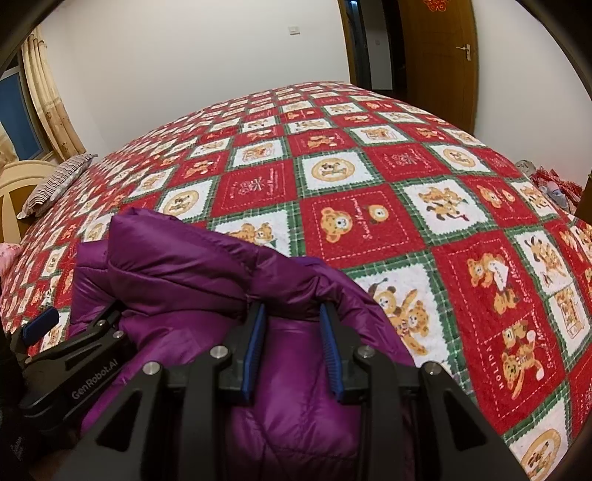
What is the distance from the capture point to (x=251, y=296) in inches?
4.58

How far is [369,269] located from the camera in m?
0.154

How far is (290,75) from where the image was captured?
4.976ft

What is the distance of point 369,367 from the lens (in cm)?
6.6

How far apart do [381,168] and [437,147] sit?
5.12 inches

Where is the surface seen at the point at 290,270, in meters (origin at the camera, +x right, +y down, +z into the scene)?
(0.001, 0.010, 0.121)

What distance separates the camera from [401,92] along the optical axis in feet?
8.986

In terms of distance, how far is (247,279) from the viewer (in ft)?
0.382

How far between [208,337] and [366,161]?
25.5 centimetres

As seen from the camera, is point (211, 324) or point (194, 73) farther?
point (194, 73)

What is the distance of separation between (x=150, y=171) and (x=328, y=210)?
0.390 meters

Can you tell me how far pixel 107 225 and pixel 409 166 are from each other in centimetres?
44.1

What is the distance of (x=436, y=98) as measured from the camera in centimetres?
146.2

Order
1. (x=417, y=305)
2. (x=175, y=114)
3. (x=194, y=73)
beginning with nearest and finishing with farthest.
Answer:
(x=417, y=305)
(x=194, y=73)
(x=175, y=114)

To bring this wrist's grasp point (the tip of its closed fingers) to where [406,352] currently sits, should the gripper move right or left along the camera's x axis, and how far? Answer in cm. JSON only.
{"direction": "right", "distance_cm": 5.7}

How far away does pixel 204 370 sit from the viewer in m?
0.064

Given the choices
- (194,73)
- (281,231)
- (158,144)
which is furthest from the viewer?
(194,73)

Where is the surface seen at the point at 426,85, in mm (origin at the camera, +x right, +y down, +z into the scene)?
(1382, -1685, 1493)

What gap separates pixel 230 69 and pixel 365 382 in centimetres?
210.4

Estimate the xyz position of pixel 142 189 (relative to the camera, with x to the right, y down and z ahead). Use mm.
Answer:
(-255, -109, 324)

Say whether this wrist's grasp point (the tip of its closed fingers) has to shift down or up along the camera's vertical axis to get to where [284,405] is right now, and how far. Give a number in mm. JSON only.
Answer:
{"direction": "down", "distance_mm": 20}

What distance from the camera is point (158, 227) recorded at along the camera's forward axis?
0.367ft

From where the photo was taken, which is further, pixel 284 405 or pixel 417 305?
pixel 417 305

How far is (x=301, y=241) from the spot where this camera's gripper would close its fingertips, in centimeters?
7.4

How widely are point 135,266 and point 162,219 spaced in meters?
0.034

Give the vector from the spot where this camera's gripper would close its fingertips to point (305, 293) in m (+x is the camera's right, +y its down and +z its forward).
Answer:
(0.007, -0.015, -0.012)

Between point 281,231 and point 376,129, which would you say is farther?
point 376,129
